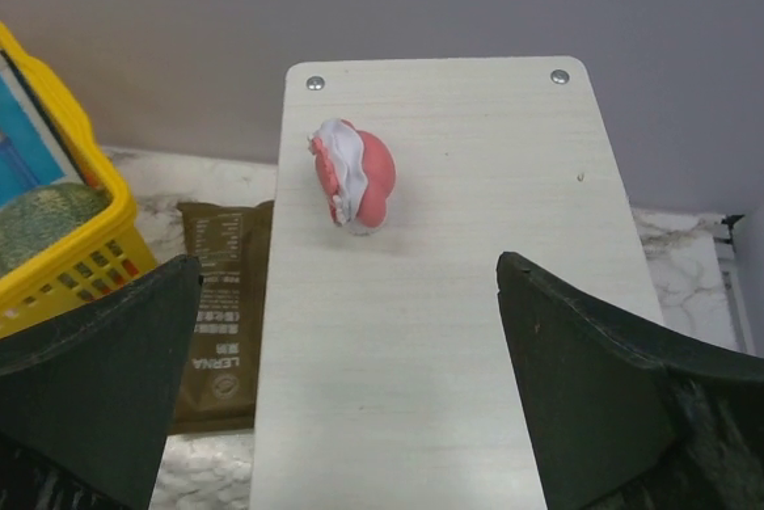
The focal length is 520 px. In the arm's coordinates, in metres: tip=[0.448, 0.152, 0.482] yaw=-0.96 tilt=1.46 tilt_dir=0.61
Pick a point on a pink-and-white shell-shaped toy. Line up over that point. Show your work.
Pink-and-white shell-shaped toy: at (354, 163)
Where the gripper would land: (364, 372)
Offset right in the picture ≈ -0.002 m
Offset up in the picture ≈ 0.077 m
Picture right, in the arm's axes = (cos(yaw), sin(yaw)) = (cos(-0.96), sin(-0.96)) = (0.574, -0.819)
Picture up, in the arm's axes = (-sin(yaw), cos(yaw)) = (0.819, 0.574)
Move = offset right * picture right + offset up * picture up = -0.002 * (0.574, -0.819) + 0.077 * (0.819, 0.574) = (0.062, 0.046) m
Target = tip + move = (0.448, 0.152) + (0.062, 0.046) = (0.510, 0.198) m
Distance to move = sqrt(0.062^2 + 0.046^2) = 0.077 m
Already lined up (within 0.02 m)? 0.077 >= 0.02, so no
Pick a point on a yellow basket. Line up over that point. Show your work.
Yellow basket: at (104, 255)
Where the gripper would land: (364, 372)
Offset right in the picture ≈ -0.239 m
Offset up in the picture ≈ 0.148 m
Picture right, in the arm's axes = (cos(yaw), sin(yaw)) = (cos(-0.96), sin(-0.96)) = (0.574, -0.819)
Picture up, in the arm's axes = (-sin(yaw), cos(yaw)) = (0.819, 0.574)
Move = offset right * picture right + offset up * picture up = -0.239 * (0.574, -0.819) + 0.148 * (0.819, 0.574) = (-0.016, 0.281) m
Target = tip + move = (0.448, 0.152) + (-0.016, 0.281) = (0.432, 0.433) m
Distance to move = sqrt((-0.016)^2 + 0.281^2) = 0.281 m
Already lined up (within 0.02 m)? 0.281 >= 0.02, so no
